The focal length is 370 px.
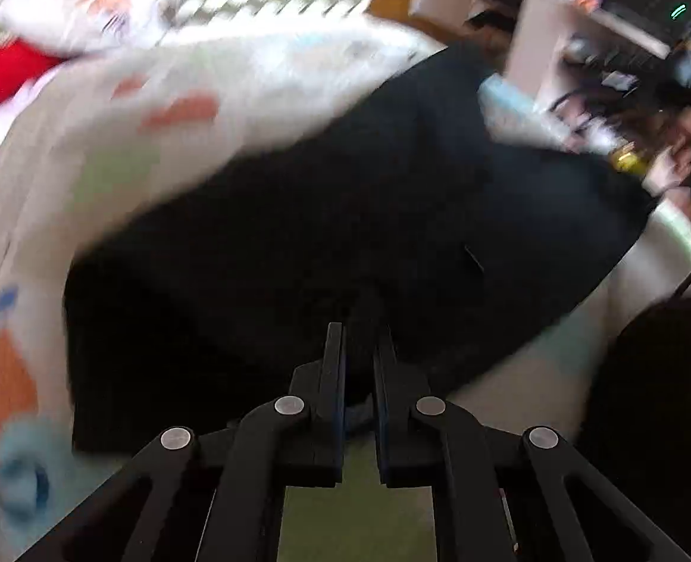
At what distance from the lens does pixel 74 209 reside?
0.23 m

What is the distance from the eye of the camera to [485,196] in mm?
253

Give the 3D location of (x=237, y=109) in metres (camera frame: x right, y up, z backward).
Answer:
(-0.114, 0.176, -0.341)

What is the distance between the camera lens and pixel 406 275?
0.669ft

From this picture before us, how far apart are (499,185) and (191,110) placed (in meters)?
0.32

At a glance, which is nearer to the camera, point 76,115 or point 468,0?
point 76,115

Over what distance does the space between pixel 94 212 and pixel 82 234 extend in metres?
0.02

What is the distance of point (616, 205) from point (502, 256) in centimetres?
17.4

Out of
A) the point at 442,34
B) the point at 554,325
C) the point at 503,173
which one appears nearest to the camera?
the point at 554,325

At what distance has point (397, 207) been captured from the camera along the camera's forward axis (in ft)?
0.76

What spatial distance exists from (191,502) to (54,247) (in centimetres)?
25.0

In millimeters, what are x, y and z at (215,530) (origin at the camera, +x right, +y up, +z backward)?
(-21, -40, -46)

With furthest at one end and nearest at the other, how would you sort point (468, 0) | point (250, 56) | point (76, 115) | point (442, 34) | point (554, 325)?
point (442, 34) → point (468, 0) → point (250, 56) → point (76, 115) → point (554, 325)

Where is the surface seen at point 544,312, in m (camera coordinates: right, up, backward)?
(0.123, -0.022, -0.204)

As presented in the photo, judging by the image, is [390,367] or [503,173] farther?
[503,173]

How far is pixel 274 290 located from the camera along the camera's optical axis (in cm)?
18.2

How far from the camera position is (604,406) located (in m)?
0.16

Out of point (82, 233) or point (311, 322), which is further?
point (82, 233)

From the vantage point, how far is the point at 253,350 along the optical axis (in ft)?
0.53

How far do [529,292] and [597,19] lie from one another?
1.74m

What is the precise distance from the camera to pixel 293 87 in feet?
1.25

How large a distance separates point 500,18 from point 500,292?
7.458 feet

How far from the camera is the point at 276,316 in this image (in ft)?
0.57
